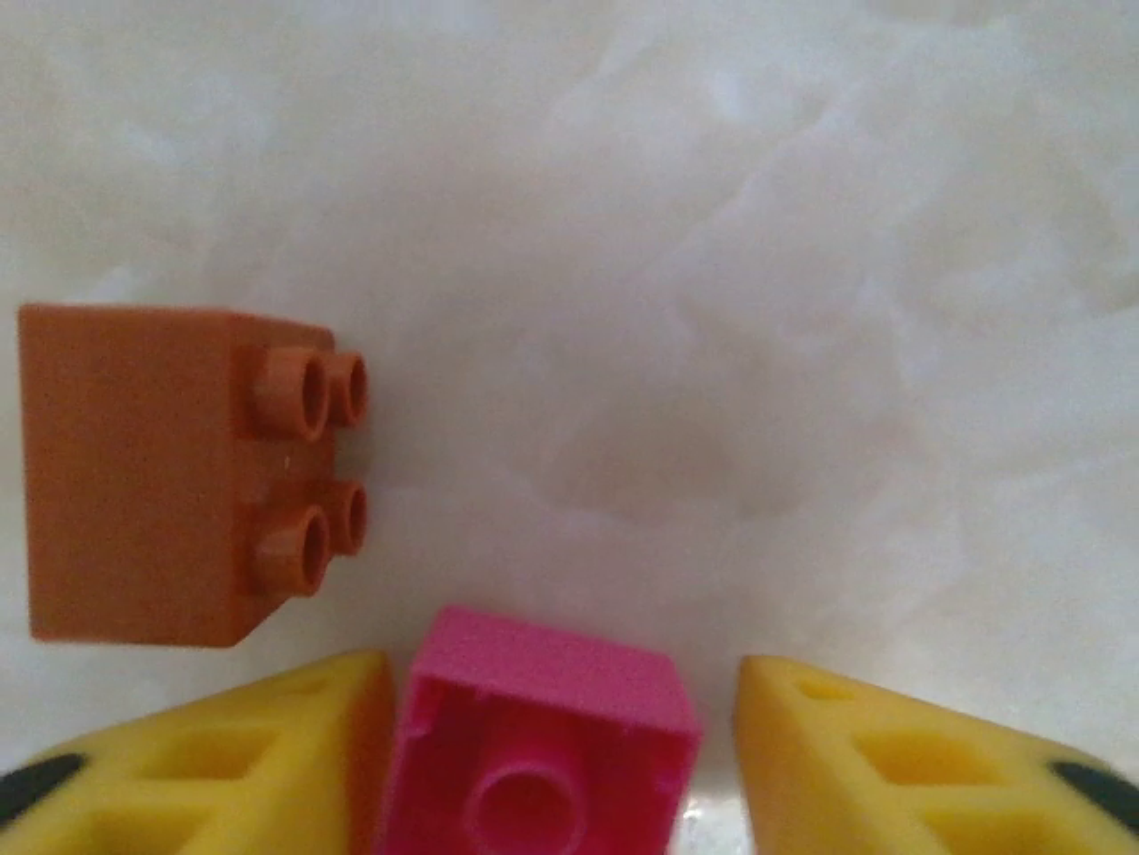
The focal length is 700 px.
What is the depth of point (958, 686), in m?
0.099
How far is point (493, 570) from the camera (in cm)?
9.7
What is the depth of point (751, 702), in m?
0.087
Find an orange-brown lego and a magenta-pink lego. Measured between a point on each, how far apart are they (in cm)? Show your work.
Orange-brown lego: at (161, 472), depth ≈ 6.3 cm
Magenta-pink lego: at (543, 749), depth ≈ 7.6 cm
Gap in the image plane ≈ 4.6 cm
Depth gap = 7.6 − 6.3 = 1.3 cm
Distance = √(gap in the image plane² + depth gap²) = √(4.6² + 1.3²) = 4.8 cm
